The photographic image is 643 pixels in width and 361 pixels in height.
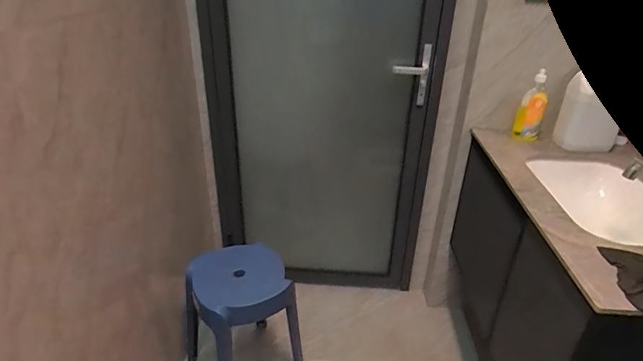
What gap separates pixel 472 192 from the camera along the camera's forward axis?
4.791 feet

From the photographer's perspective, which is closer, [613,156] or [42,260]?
[42,260]

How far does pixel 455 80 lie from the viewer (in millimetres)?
1375

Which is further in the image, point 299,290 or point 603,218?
point 299,290

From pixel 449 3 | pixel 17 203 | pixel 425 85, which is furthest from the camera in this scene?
pixel 425 85

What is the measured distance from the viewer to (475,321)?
1606 millimetres

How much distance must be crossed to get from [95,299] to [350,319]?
1.020 metres

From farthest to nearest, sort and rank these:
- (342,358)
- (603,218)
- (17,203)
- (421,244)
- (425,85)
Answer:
(421,244) → (342,358) → (425,85) → (603,218) → (17,203)

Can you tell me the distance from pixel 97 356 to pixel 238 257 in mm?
456

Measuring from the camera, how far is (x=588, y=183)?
1.130 metres

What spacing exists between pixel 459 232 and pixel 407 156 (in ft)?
1.125

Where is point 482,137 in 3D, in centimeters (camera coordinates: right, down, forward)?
(50.0, -13.3, 129.1)

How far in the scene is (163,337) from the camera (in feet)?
4.146

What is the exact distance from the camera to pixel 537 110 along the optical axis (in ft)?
4.039

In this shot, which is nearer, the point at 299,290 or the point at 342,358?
the point at 342,358

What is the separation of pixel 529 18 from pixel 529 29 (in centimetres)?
2.9

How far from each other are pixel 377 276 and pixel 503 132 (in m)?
0.866

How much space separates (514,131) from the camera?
1282mm

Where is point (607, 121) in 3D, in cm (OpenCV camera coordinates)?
(78.4, -16.1, 114.5)

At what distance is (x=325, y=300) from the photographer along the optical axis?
1786 mm

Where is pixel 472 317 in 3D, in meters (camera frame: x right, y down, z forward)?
(0.586, 0.530, 1.615)

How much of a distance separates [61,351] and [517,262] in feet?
3.328

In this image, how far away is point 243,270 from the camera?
1281 millimetres
